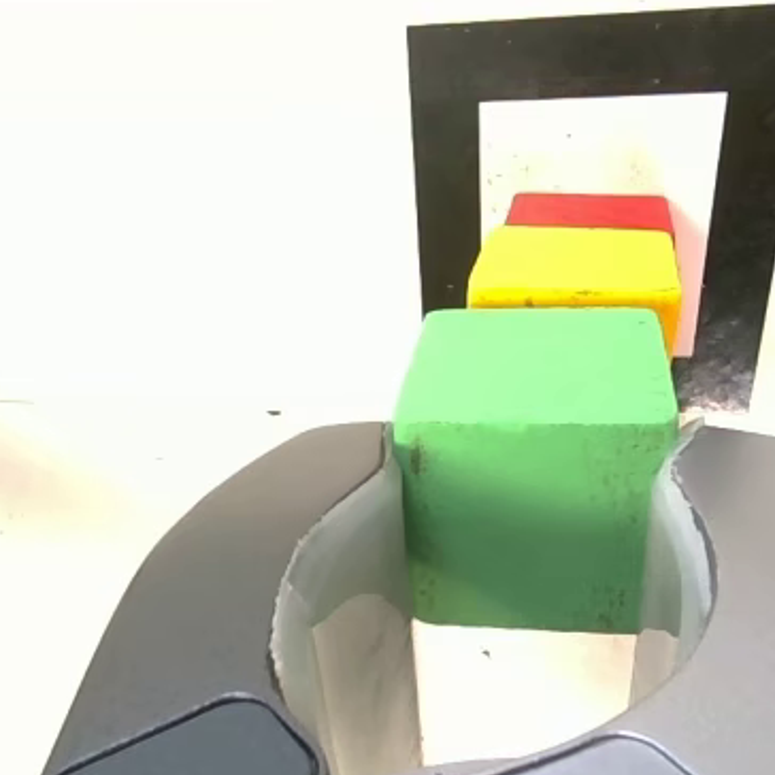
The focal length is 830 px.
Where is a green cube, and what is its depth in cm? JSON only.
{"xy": [535, 465], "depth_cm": 10.8}
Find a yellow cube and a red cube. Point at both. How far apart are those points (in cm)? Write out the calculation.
Yellow cube: at (573, 267), depth ≈ 16.5 cm
Red cube: at (588, 211), depth ≈ 21.2 cm
Difference across the image ≈ 3.1 cm
Depth difference = 21.2 − 16.5 = 4.7 cm
Distance = √(difference across the image² + depth difference²) = √(3.1² + 4.7²) = 5.6 cm
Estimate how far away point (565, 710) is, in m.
0.332
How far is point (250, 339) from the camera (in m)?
0.266
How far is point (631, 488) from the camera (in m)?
0.107
